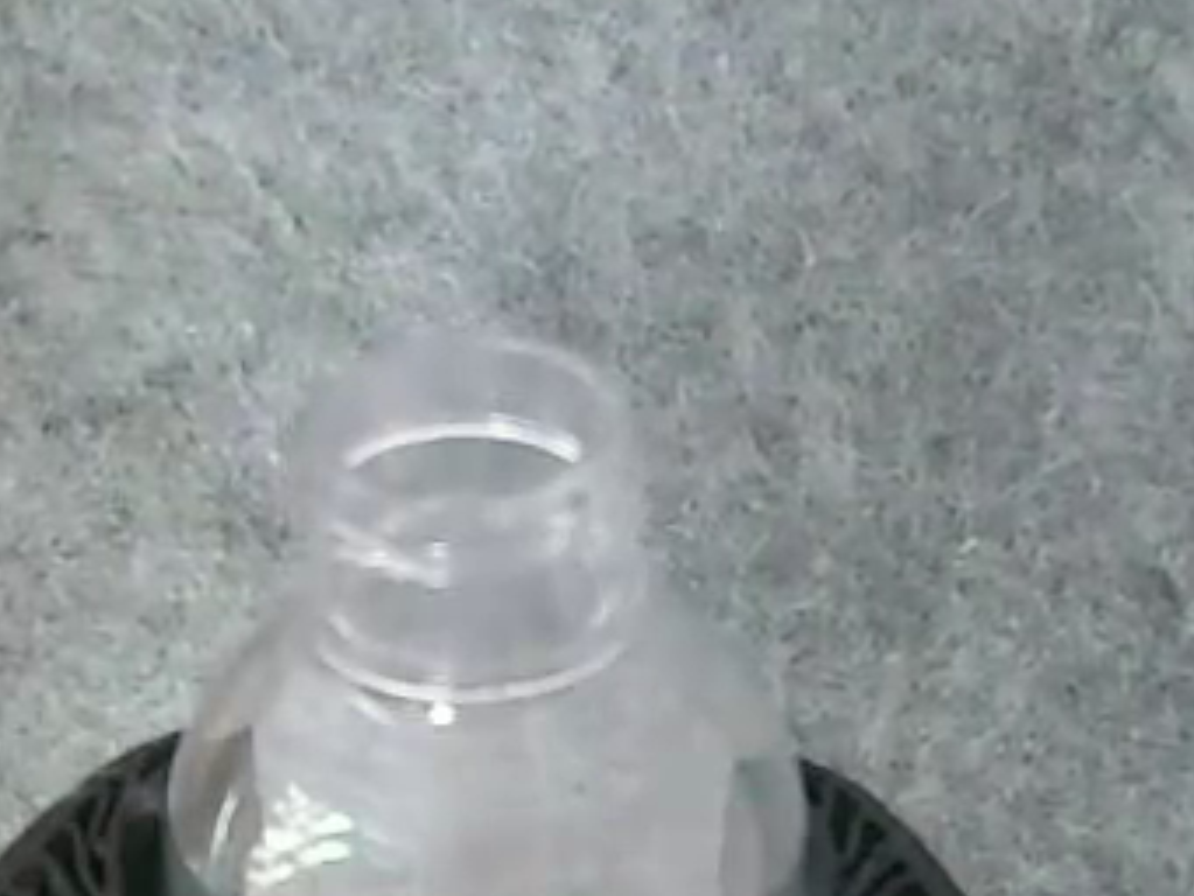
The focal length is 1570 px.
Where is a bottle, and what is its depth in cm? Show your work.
Location: (484, 876)
Edge pixels: (169, 850), (800, 850)
Apparent size = 800 - 169 = 631 px
Physical size: about 4.8 cm
Distance = focal length * physical size / apparent size = 1570 * 4.8 / 631 = 11.9 cm
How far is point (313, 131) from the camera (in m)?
0.215
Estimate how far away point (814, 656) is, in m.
0.213
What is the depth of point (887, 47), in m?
0.216
